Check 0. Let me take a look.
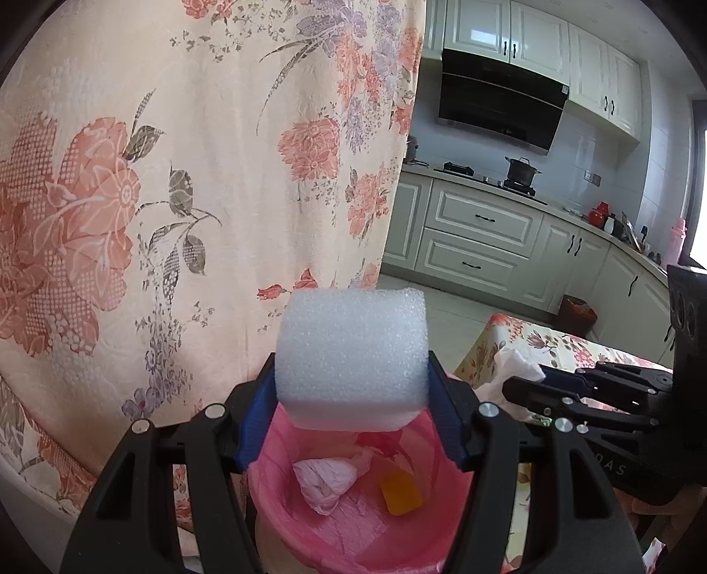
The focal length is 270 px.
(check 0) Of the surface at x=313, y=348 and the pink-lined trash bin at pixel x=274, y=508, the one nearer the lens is the surface at x=313, y=348.
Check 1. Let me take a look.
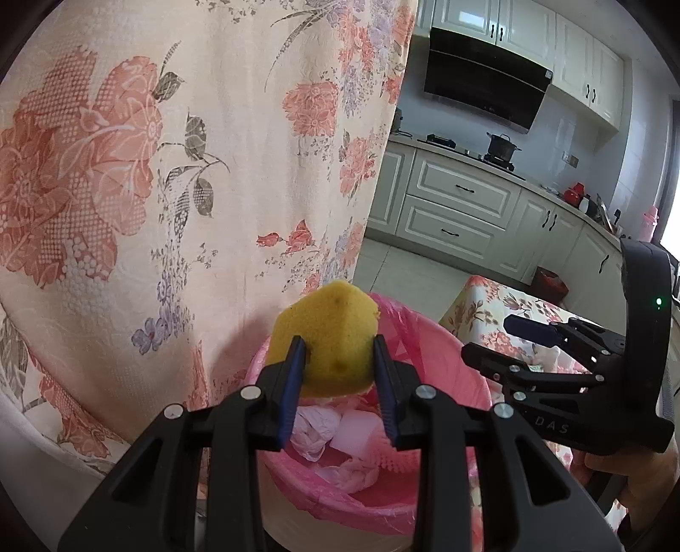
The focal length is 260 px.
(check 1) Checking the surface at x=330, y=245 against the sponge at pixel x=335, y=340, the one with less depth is the sponge at pixel x=335, y=340.
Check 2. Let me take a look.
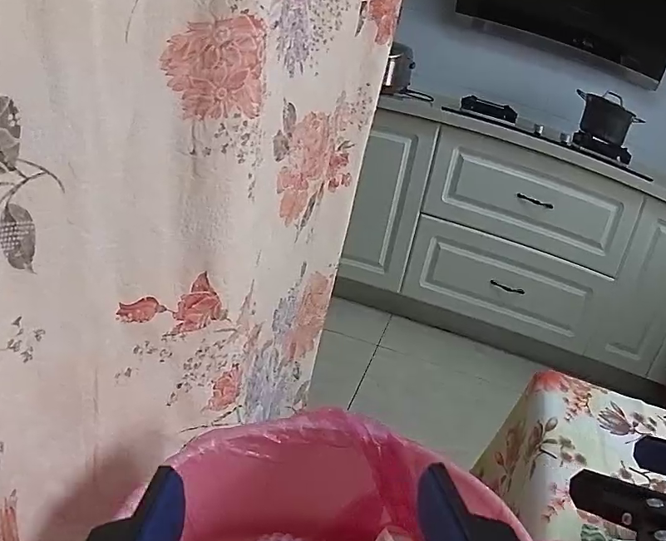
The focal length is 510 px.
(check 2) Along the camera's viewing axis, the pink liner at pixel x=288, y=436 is 0.305 meters out.
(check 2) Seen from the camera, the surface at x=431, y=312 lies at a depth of 1.877 meters.
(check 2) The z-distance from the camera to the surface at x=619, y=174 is 1.491 meters.
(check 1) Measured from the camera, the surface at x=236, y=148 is 0.171 meters away.
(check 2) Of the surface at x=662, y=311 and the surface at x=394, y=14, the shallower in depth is the surface at x=394, y=14.
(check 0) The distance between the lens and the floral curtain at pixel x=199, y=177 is 0.143 meters.
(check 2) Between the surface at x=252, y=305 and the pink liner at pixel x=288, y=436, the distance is 0.148 meters.
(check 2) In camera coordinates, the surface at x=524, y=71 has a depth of 1.935 meters.
